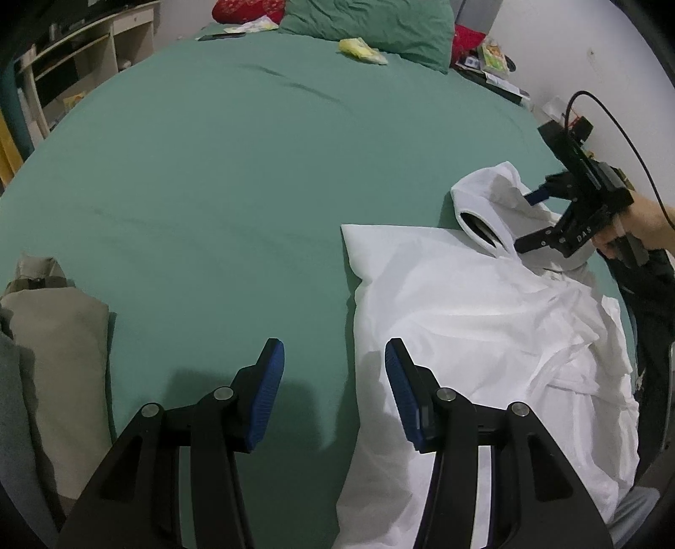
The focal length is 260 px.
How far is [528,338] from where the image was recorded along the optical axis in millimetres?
166

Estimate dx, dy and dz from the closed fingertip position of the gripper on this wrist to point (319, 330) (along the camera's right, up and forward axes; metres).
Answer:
(-0.007, 0.001, 0.031)

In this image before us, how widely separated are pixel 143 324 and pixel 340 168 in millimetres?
214

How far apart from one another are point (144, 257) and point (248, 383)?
0.14 metres

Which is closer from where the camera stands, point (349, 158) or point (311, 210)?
point (311, 210)

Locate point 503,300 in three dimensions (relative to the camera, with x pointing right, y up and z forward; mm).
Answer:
(137, -19, 177)

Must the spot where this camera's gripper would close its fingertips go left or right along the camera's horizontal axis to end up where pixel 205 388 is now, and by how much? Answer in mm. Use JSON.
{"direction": "left", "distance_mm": 74}

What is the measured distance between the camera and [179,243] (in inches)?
6.64

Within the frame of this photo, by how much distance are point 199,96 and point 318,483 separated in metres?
0.46

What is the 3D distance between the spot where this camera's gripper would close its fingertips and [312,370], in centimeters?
3.0

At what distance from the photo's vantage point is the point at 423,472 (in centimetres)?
11.3

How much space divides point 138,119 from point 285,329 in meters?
0.35

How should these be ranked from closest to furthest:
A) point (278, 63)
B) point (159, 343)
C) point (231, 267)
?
point (159, 343), point (231, 267), point (278, 63)

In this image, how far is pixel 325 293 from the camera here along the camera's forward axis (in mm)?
174

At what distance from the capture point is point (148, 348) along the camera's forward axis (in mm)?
130

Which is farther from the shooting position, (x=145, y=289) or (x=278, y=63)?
(x=278, y=63)

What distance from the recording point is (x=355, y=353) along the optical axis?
0.15m

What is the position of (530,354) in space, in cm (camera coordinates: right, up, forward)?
(16.2, -6.3, 16.0)

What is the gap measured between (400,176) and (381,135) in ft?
0.26

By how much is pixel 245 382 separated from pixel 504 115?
864 mm

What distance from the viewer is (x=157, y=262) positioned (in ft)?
0.52

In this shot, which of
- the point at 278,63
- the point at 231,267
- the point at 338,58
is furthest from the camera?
the point at 338,58

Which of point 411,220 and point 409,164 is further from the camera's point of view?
point 409,164

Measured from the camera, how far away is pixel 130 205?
17.4cm

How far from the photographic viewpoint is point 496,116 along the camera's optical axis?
0.49 metres

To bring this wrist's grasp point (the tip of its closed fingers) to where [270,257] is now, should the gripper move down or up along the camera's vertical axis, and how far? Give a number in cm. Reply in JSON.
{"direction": "up", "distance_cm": 4.8}

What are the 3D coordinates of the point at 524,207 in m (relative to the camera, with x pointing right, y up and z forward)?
(0.226, 0.081, 0.240)
